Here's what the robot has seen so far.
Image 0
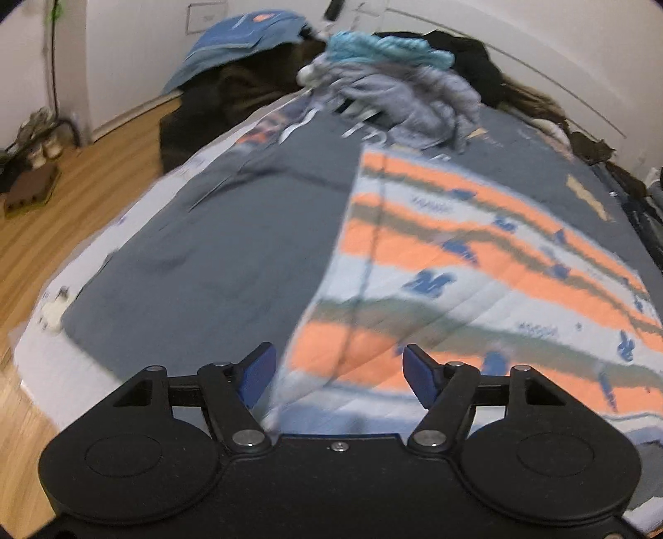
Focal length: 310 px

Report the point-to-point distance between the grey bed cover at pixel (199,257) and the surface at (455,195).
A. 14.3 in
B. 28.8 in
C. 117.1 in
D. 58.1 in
A.

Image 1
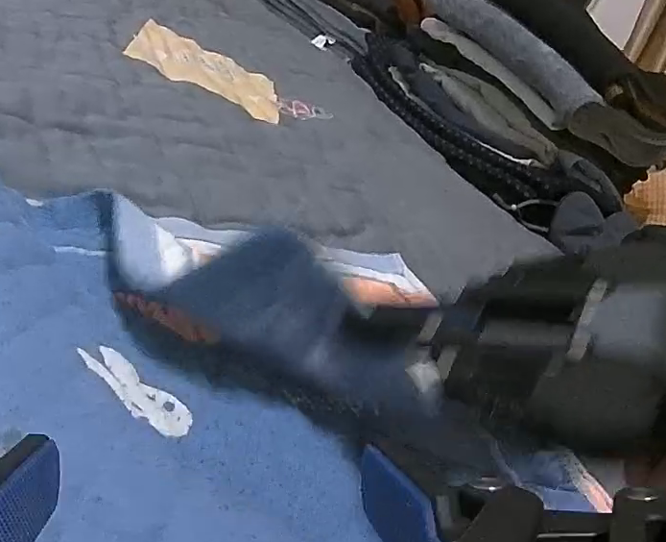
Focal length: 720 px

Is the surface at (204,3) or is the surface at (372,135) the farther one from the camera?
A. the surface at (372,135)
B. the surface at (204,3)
B.

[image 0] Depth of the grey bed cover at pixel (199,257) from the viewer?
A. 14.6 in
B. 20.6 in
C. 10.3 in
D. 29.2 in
C.

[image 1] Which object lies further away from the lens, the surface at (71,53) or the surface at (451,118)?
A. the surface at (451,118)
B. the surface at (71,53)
A.

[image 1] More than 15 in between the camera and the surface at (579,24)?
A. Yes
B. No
A.

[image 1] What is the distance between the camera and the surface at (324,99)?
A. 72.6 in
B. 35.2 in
B.

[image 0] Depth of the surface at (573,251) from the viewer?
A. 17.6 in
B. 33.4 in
A.

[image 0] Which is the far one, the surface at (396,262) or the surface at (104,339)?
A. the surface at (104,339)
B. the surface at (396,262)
B.

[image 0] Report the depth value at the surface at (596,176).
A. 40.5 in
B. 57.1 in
A.

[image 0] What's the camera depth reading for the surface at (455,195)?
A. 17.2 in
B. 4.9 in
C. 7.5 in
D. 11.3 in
A.

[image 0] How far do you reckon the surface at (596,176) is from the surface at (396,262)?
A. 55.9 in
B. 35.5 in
A.

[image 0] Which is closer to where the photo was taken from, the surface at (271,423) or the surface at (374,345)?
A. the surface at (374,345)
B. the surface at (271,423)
B.

